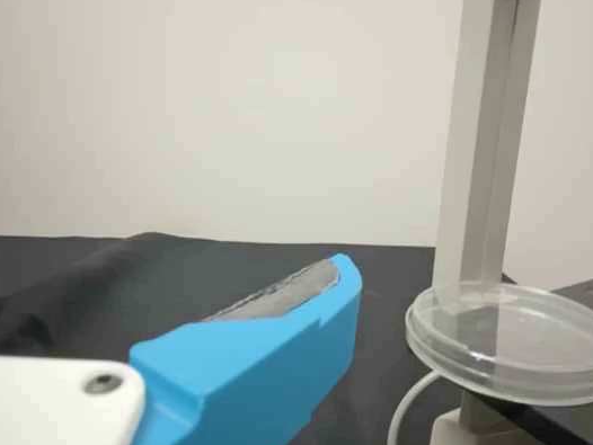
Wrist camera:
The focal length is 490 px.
Input: So how far away from us is the surface at column 524, row 60 in this picture? Answer in a sentence.
Output: The camera is separated from the surface at column 524, row 60 by 11.8 inches.
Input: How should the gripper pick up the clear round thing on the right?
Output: Gently, by its rim
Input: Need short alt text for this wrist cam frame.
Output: Blue gripper finger over dark cloth, pale post behind
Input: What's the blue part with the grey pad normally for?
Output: It's a gripper finger, used to grasp and hold objects.
Input: I'd like the distance from the camera to the pale upright pillar seen at column 485, row 127. Answer in a sentence.
Output: The pale upright pillar seen at column 485, row 127 is at a depth of 11.9 inches.
Input: The surface at column 452, row 284 is how far from the camera? Answer in a sentence.
Output: The distance between the lens and the surface at column 452, row 284 is 12.6 inches.
